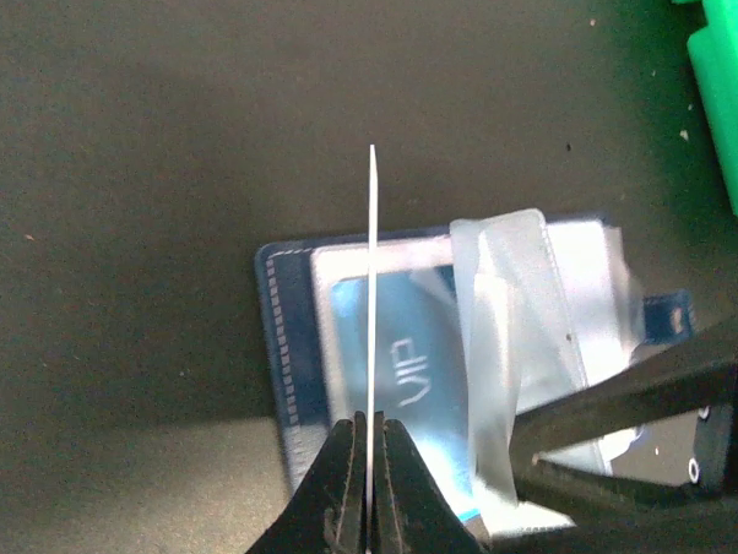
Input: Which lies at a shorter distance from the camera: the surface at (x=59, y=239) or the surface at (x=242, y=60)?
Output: surface at (x=59, y=239)
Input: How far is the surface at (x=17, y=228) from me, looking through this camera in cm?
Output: 12.0
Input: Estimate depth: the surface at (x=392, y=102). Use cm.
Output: 17.3
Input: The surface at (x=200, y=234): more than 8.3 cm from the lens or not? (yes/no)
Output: yes
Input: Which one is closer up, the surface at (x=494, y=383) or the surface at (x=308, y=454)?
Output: surface at (x=494, y=383)
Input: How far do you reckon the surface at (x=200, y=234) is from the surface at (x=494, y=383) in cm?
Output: 9.1
